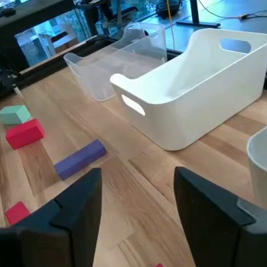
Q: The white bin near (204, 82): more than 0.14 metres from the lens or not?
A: Yep
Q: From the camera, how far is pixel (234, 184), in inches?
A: 10
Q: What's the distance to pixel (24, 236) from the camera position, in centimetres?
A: 4
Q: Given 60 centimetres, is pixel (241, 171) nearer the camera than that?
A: Yep
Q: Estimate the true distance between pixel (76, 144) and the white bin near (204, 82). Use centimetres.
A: 22
